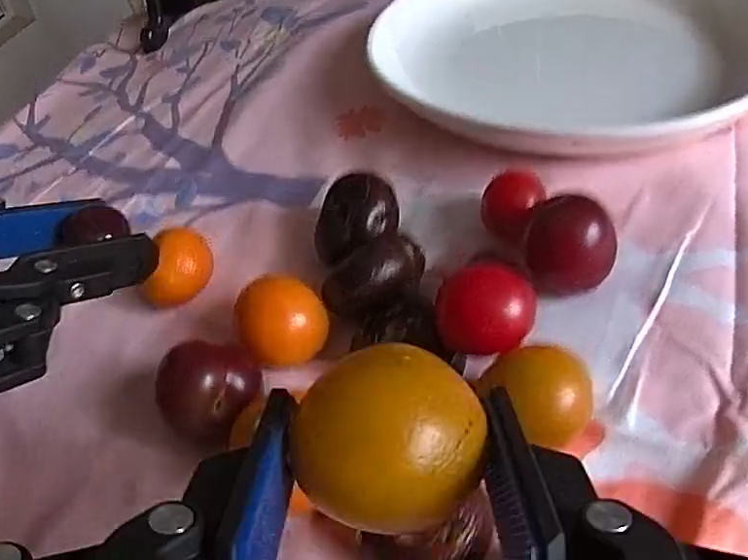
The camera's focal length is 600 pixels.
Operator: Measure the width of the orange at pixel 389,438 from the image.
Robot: 3.4 cm
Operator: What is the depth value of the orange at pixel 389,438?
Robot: 9.7 cm
